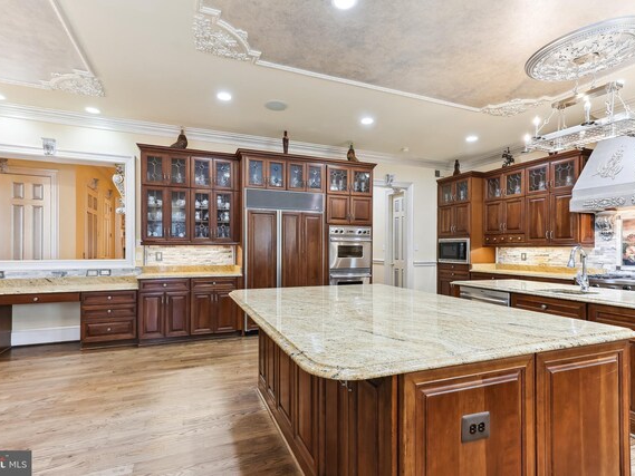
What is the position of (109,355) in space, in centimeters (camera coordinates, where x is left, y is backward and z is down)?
(245, -382, 138)

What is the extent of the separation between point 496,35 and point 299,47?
5.09 ft

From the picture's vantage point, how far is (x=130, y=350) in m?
4.00

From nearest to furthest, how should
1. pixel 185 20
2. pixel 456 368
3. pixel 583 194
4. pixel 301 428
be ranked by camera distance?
pixel 456 368 < pixel 301 428 < pixel 185 20 < pixel 583 194

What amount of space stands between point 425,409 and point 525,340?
1.62 feet

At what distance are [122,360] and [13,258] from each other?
2.76 meters

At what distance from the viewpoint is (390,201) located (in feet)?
24.0

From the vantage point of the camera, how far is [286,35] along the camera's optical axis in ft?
8.52

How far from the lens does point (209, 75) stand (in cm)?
323

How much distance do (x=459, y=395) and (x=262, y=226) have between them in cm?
382

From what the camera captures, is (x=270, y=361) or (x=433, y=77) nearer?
(x=270, y=361)

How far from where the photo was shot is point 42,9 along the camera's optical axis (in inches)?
91.3

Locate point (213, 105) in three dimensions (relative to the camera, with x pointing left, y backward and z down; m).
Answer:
(1.25, -3.93, -1.60)

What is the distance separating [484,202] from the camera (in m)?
5.90

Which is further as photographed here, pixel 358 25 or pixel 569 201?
pixel 569 201

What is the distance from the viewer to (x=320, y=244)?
16.4 feet

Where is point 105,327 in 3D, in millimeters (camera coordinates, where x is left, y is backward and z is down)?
(2639, -4033, 1109)

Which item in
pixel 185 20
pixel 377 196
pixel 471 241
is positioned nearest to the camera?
pixel 185 20

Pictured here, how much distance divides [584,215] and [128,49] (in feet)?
18.6

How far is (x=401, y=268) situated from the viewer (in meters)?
6.69

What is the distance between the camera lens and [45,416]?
2419mm

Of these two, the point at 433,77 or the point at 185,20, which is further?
the point at 433,77

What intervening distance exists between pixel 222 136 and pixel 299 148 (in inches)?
49.1
